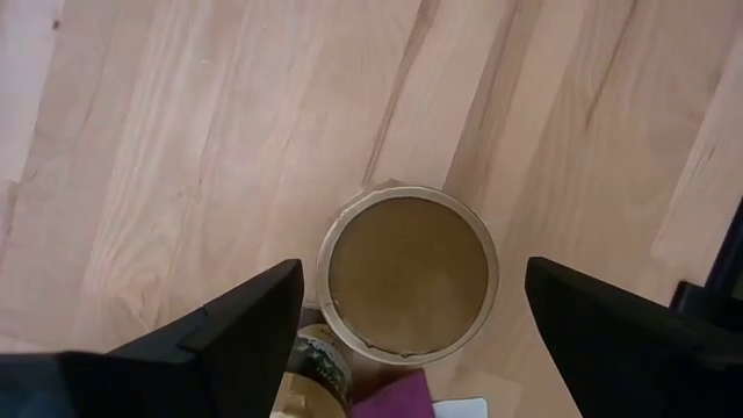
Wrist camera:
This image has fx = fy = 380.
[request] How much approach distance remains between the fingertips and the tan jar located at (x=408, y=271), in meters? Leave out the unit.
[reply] 0.010
